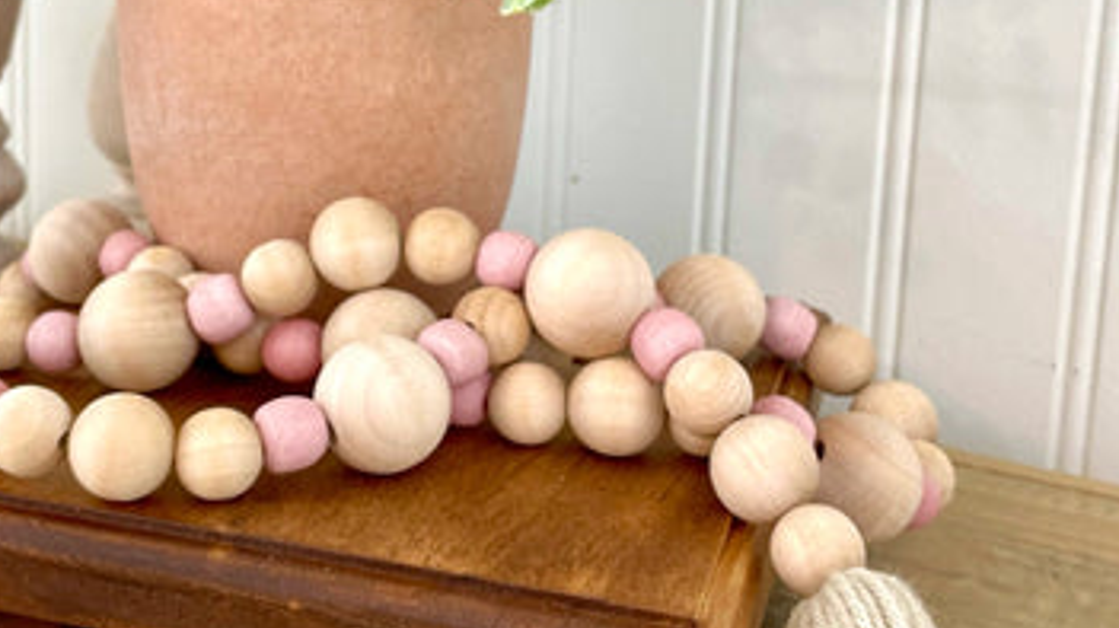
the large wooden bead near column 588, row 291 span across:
26 millimetres
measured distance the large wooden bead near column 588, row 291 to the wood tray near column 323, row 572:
83 millimetres
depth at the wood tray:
512 millimetres
